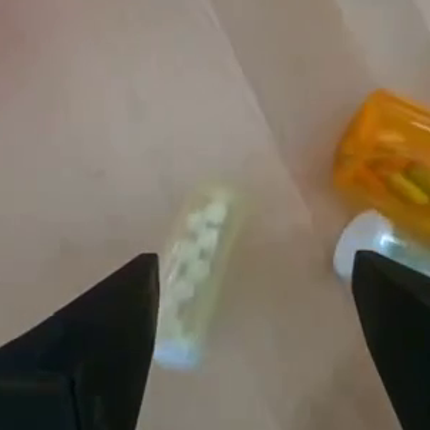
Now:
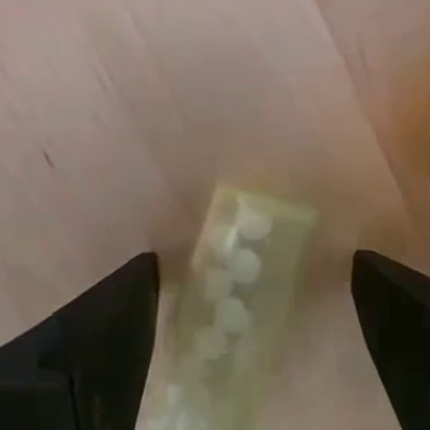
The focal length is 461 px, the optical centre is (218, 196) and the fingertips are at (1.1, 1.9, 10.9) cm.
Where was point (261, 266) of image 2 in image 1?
[218, 239]
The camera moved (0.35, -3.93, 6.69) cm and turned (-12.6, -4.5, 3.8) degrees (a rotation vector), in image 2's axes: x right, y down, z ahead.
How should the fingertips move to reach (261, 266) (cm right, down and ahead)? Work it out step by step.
Same point in image 1: (218, 239)
Lens distortion: small
With the camera's turn undone = (218, 239) rotated by (12.6, 4.5, -3.8) degrees = (254, 136)
Disparity in y = 136 - 266 = -130 px
Pixels from centre = 136 - 196 = -60 px
Depth = (focal length · move down - pixels from centre · move ahead) / disparity = (461 · (-3.93) - (-60) · 6.69) / (-130) = (-1811.73 - (-401.4)) / (-130) = -1410.33 / (-130) = 10.8 cm
Right of the camera = (x - centre x) · depth / focal length = (261 - 218) · 10.8 / 461 = 1.0 cm
Down from the camera = (y - centre y) · depth / focal length = (266 - 196) · 10.8 / 461 = 1.6 cm
Offset = (right, down, depth) - fingertips = (1.0, 1.6, 10.8) - (1.1, 1.9, 10.9) = (-0.1, -0.3, -0.1) cm
Between the fingers? yes
